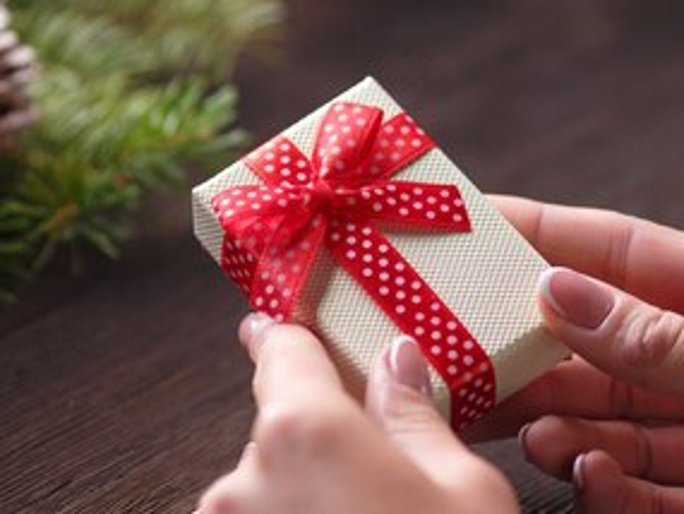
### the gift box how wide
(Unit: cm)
4.8

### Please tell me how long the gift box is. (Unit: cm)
8.1

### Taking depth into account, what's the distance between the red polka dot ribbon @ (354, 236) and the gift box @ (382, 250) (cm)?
0.7

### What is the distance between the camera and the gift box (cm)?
52.0

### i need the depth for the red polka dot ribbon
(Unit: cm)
52.1

